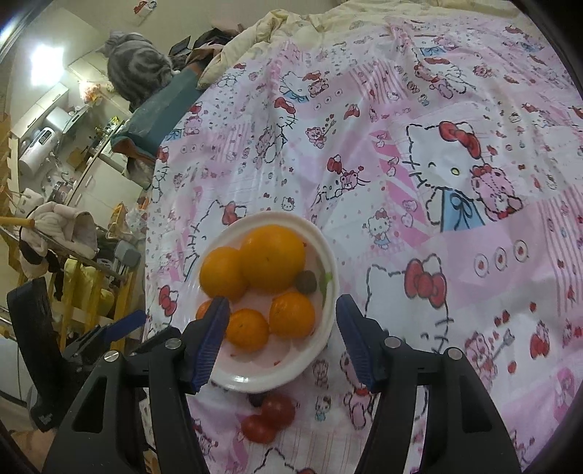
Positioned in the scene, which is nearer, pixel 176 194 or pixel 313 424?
pixel 313 424

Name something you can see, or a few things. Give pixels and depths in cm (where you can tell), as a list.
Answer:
- blown-out white glare (46, 68)
- plate (330, 255): 19.6 cm

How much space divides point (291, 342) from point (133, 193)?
8.911 feet

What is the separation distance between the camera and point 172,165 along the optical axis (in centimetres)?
43.4

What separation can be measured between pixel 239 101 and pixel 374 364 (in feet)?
1.818

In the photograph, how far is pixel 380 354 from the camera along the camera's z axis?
7.0 centimetres

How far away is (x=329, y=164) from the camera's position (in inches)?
9.62

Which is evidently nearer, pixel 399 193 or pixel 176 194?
pixel 399 193

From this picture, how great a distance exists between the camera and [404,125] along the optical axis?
21.0 centimetres

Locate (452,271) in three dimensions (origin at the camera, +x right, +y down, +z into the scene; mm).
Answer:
(130, 22, 135)

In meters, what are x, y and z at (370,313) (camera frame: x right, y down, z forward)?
(0.071, 0.056, 0.165)

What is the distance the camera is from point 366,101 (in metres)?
0.246

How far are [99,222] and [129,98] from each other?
196.0cm

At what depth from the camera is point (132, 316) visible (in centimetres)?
20.1

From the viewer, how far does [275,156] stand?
0.309m

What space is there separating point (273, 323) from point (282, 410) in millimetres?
83

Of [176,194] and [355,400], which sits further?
[176,194]

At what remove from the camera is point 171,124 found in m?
0.481
